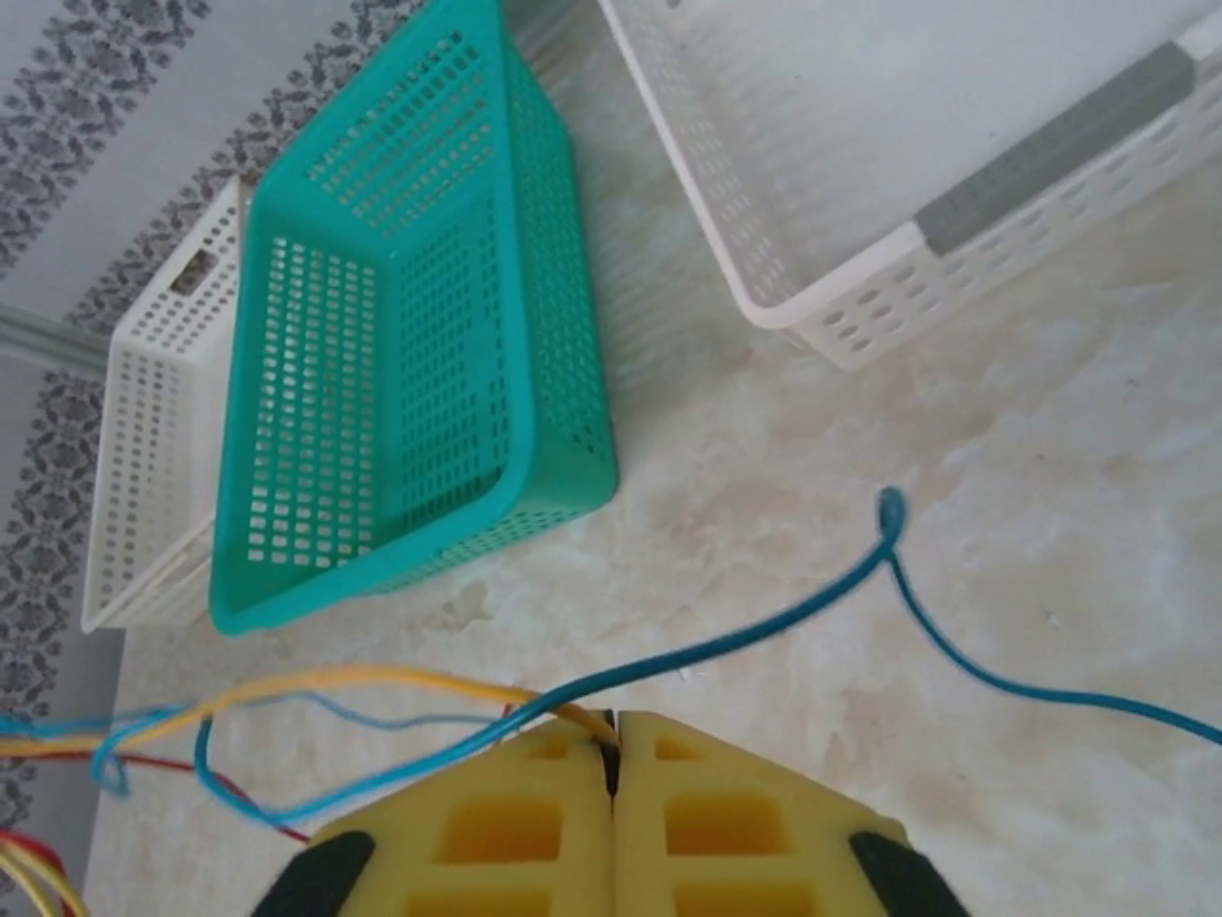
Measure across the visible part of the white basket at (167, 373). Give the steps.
Actual span ≈ 35.4 cm
Edge pixels: (143, 623), (179, 244)
Span in pixels = √((179 − 143)² + (623 − 244)²) = 381 px
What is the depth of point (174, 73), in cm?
57.5
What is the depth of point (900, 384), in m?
0.320
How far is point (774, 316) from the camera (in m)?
0.269
